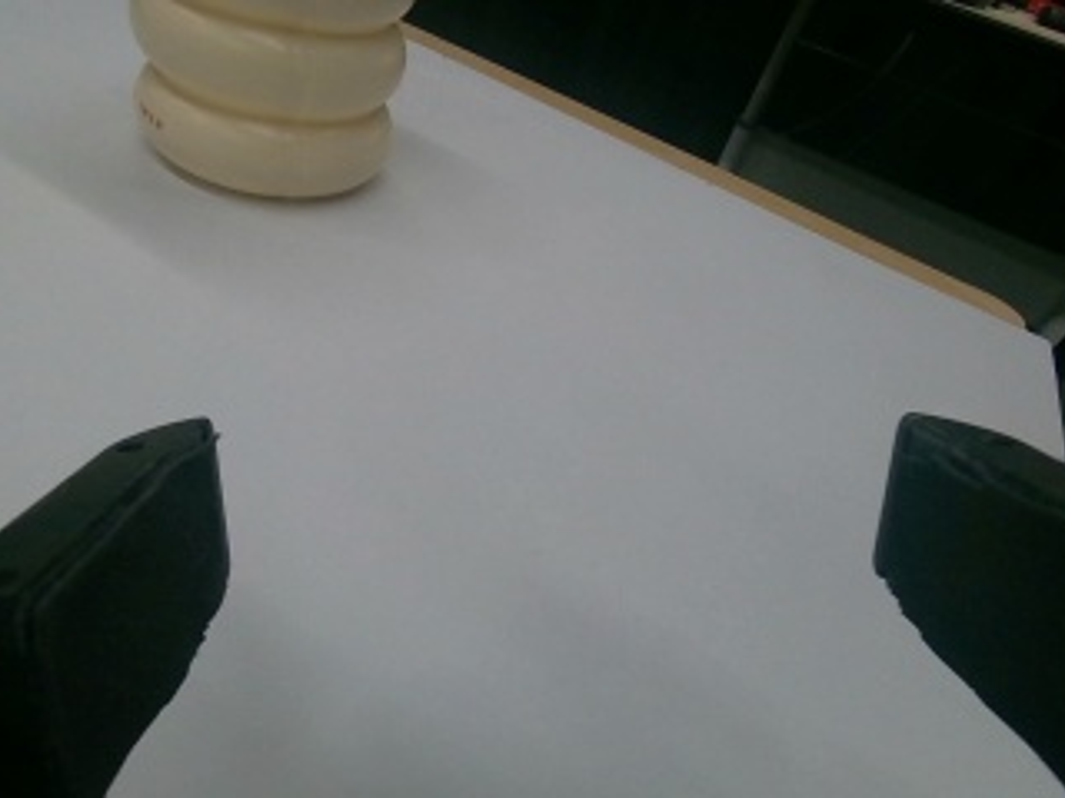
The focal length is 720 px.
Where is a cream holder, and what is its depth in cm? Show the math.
Pixel: (261, 94)
Opposite edges: (138, 98), (387, 98)
Size in the image = 387 − 138 = 249 px
Actual size ≈ 9.4 cm
Distance = focal length × actual size / size in the image = 720 × 9.4 / 249 = 27.2 cm
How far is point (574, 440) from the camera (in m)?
0.23
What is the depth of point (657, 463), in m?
0.23
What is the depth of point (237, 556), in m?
0.17
